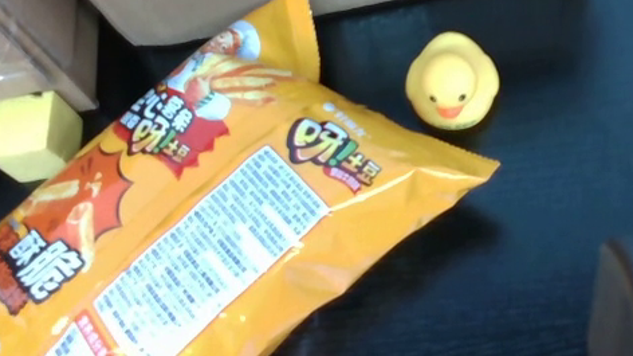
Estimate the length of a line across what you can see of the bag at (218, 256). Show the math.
Physical size ≈ 13.4 cm
Endpoints: (110, 125), (285, 338)
Size in the image = √((285 - 110)² + (338 - 125)²) = 276 px
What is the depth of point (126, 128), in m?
0.397
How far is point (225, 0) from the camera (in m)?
0.455
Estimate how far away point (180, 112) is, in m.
0.386
